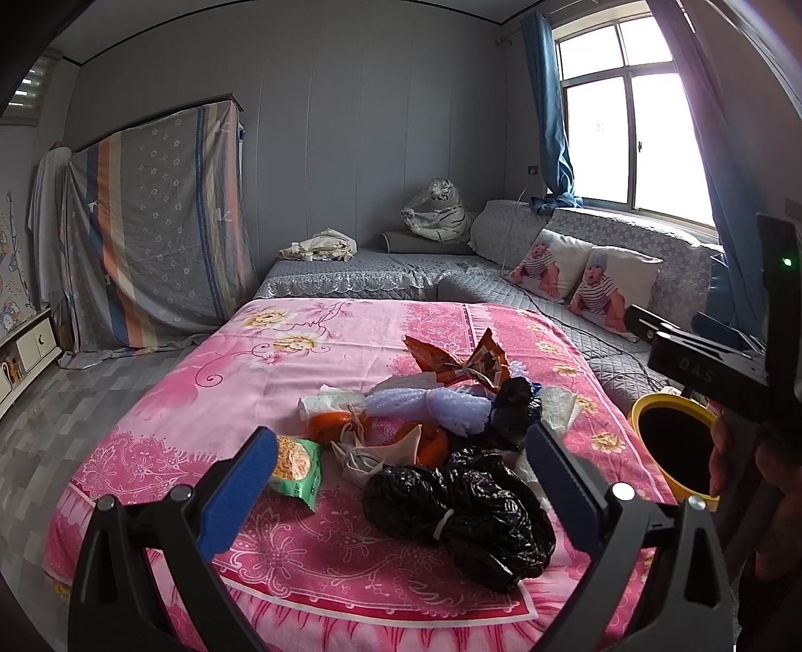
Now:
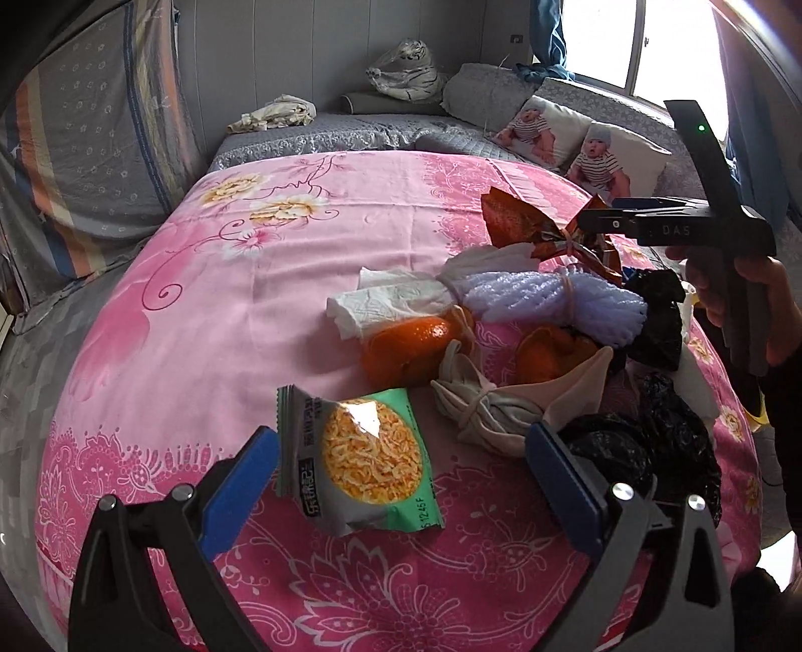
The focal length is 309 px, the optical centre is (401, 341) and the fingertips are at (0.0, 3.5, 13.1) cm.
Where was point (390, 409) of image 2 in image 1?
[302, 446]
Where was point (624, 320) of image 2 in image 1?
[462, 415]
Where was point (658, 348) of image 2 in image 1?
[502, 436]
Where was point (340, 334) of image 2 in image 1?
[300, 418]
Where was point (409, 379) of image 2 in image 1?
[324, 441]
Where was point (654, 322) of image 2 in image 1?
[505, 419]
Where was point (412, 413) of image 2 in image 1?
[316, 454]
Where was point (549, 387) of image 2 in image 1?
[388, 448]
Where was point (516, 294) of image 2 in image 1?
[383, 399]
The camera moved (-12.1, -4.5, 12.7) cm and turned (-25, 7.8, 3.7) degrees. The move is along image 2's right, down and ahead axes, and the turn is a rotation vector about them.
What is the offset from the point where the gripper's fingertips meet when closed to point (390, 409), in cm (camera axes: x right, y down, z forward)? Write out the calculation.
Match in image 1: (302, 446)
Lens distortion: too large to triangulate
Estimated depth ≈ 14.2 cm
Right of the camera = (x - centre x) · depth / focal length = (390 - 401) · 14.2 / 309 = -0.5 cm
Down from the camera = (y - centre y) · depth / focal length = (409 - 341) · 14.2 / 309 = 3.1 cm
From the fingertips = (right, down, depth) - fingertips = (-0.5, 3.1, 14.2) - (0.0, 3.5, 13.1) = (-0.5, -0.4, 1.1) cm
Would the fingertips close on that exact spot? maybe
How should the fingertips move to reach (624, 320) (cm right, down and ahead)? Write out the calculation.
Match in image 1: (462, 415)
Lens distortion: too large to triangulate
Estimated depth ≈ 16.0 cm
Right of the camera ≈ 14.3 cm
Down from the camera ≈ -1.4 cm
From the fingertips = (right, down, depth) - fingertips = (14.3, -1.4, 16.0) - (0.0, 3.5, 13.1) = (14.3, -4.9, 2.9) cm
Would the fingertips close on that exact spot? no
